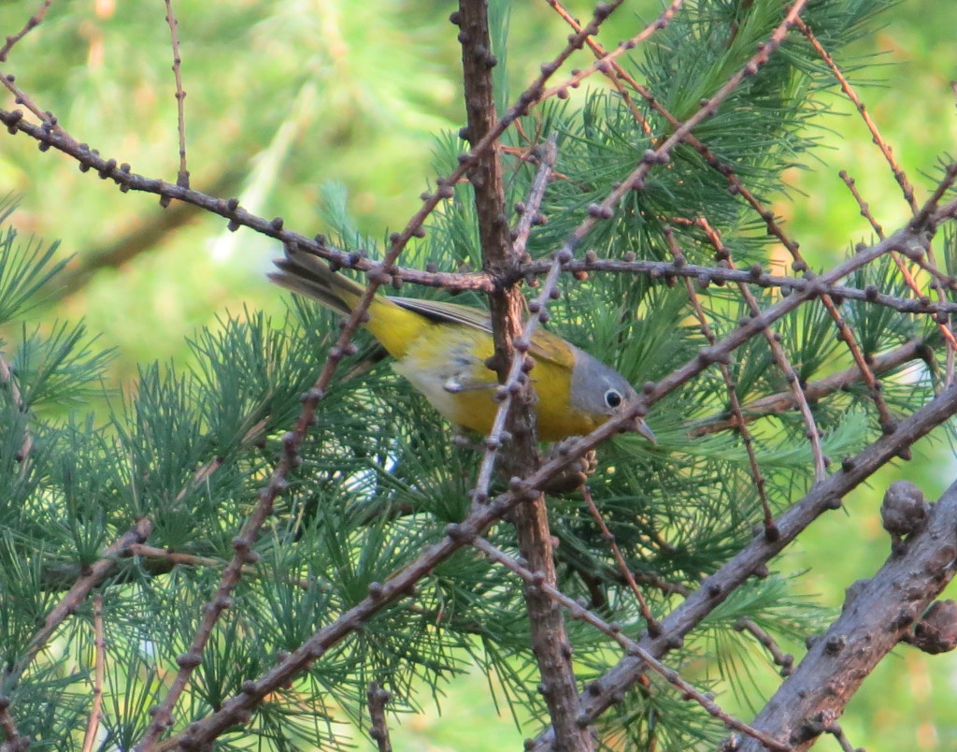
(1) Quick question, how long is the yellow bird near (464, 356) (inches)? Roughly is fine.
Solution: 5 inches
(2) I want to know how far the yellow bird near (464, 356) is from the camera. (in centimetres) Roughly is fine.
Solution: 51 centimetres
